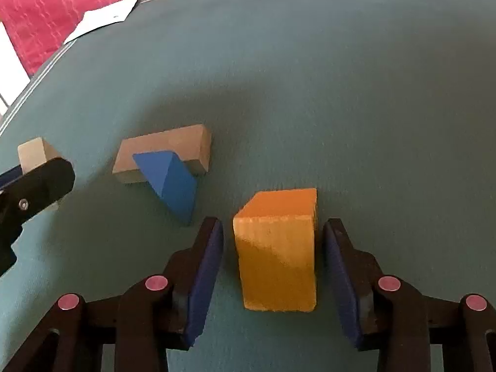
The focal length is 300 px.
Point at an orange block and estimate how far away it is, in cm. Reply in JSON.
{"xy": [277, 245], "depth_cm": 10.6}
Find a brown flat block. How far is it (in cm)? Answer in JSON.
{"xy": [176, 141], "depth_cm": 16.7}
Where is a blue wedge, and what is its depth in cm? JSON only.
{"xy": [170, 181], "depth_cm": 13.4}
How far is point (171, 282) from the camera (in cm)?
7.7
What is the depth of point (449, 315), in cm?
6.4
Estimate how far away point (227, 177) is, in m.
0.161
